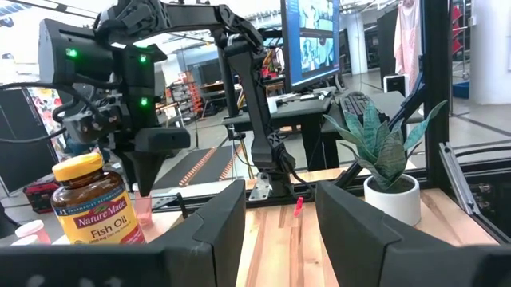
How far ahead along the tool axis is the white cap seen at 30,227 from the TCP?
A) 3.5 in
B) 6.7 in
B
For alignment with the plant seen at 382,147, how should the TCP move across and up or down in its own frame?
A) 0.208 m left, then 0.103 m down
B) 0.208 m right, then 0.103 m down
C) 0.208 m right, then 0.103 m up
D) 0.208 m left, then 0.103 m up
B
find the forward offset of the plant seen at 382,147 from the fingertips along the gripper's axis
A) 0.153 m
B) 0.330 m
B
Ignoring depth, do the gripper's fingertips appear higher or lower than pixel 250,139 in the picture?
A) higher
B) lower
B
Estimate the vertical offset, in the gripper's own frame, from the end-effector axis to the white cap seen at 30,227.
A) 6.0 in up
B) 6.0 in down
B
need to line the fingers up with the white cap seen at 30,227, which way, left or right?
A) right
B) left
B
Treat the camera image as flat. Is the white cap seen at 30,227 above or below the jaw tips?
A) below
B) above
A
